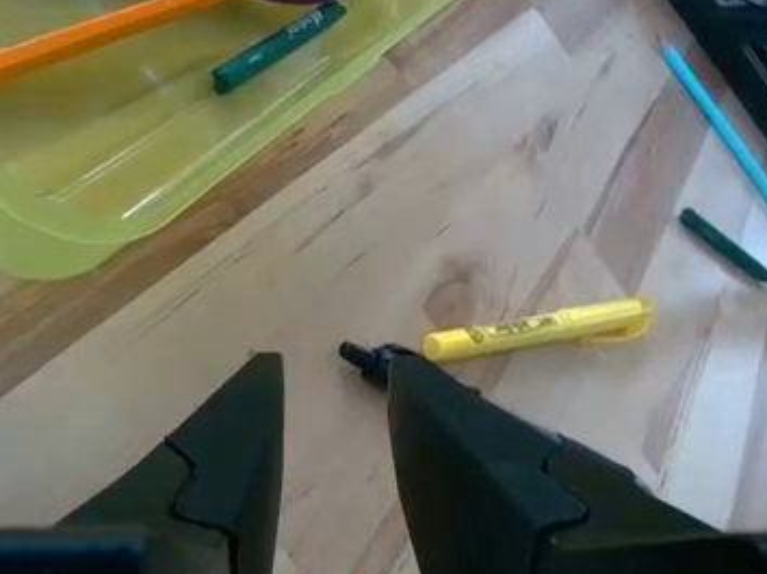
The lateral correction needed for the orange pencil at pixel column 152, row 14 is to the left.
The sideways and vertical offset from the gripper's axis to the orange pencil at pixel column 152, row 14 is 4.5 centimetres to the left and 5.6 centimetres up.
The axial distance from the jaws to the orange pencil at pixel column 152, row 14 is 10.4 centimetres.
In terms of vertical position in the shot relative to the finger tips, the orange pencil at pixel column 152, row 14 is further up.
